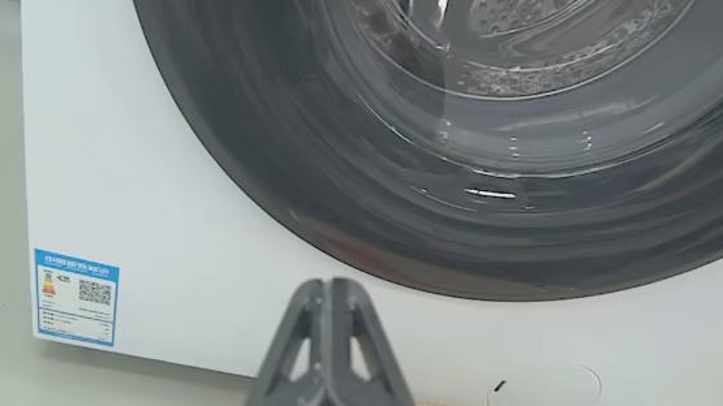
How far back from the lens is the spot at pixel x=193, y=78 (millimetres)? 363 mm
Looking at this photo, what's the depth of the spot at pixel x=142, y=328 (millimetres)? 524 mm
How far away from the viewer does the spot at pixel x=524, y=141 sit (millimetres)? 433 mm
The spot at pixel x=210, y=318 — depth (millimetres)? 515 mm
At what distance from the camera does the spot at pixel x=190, y=357 appear (millimetres)? 546 mm
Taking the spot at pixel x=302, y=139 as the reference, how far behind it is the spot at pixel x=629, y=276 in depth (millimetres)? 65 mm
